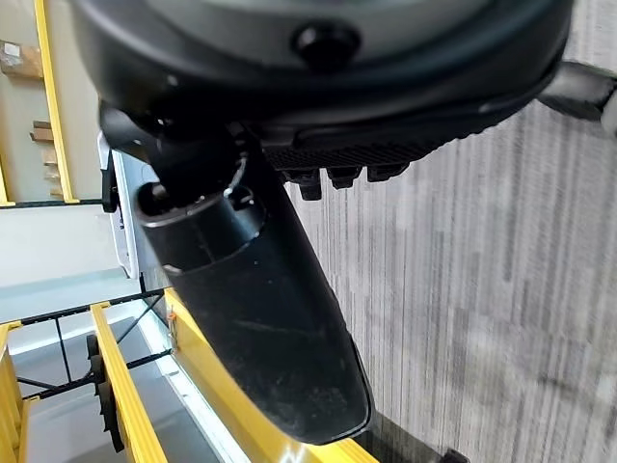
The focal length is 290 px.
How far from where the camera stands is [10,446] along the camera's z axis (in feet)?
3.089

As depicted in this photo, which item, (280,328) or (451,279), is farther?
(451,279)

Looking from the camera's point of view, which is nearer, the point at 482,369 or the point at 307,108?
the point at 307,108

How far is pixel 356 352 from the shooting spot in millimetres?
103

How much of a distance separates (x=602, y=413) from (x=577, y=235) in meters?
0.301

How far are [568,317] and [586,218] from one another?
17.2cm

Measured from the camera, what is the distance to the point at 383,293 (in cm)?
81.3

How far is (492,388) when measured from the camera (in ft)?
2.000

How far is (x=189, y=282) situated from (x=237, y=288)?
1.2cm

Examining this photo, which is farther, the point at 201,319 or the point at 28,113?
the point at 28,113

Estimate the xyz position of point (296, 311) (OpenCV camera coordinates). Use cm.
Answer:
(-0.3, 1.9, 7.9)

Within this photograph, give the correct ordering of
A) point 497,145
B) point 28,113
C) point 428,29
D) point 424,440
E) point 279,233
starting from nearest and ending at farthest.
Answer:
point 428,29 < point 279,233 < point 497,145 < point 424,440 < point 28,113

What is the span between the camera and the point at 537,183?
0.508 meters

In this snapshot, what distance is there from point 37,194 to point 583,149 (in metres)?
2.747

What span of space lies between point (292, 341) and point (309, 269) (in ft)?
0.070

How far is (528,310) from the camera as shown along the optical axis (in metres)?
0.541

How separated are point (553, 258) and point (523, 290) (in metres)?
0.079

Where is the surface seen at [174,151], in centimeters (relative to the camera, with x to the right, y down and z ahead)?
(-2.8, -1.9, 6.2)

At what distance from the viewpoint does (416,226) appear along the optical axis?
70.5cm

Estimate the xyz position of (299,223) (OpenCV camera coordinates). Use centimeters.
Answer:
(-0.2, -0.5, 8.1)

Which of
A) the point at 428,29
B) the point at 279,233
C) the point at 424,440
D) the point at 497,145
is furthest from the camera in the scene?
the point at 424,440

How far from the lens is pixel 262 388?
8.8 centimetres

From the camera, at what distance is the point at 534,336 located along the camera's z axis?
0.538 m
